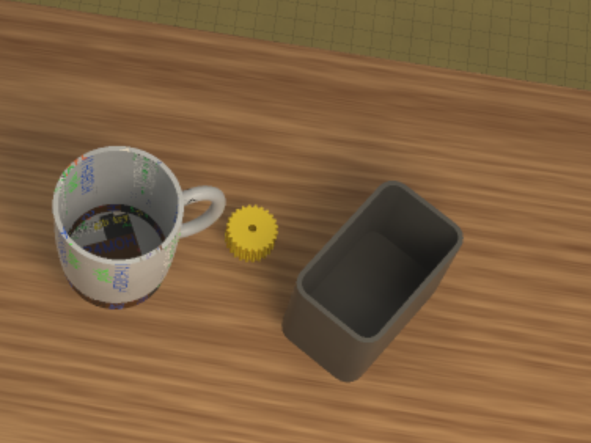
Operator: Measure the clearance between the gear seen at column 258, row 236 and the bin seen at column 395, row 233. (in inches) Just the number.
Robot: 1.5
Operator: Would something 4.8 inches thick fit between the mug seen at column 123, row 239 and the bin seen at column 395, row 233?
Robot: no
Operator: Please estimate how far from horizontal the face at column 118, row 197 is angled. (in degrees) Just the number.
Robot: 85
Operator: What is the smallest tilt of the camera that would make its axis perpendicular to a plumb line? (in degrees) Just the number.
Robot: 64
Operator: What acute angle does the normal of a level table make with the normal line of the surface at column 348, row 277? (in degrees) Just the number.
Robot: 0
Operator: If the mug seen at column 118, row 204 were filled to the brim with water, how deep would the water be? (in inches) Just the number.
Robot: 3.4
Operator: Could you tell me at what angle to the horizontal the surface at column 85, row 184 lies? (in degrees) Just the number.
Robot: 88
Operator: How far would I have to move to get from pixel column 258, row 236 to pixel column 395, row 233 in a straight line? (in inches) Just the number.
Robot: 3.9
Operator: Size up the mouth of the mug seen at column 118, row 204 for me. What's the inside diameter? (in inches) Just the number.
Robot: 3.2
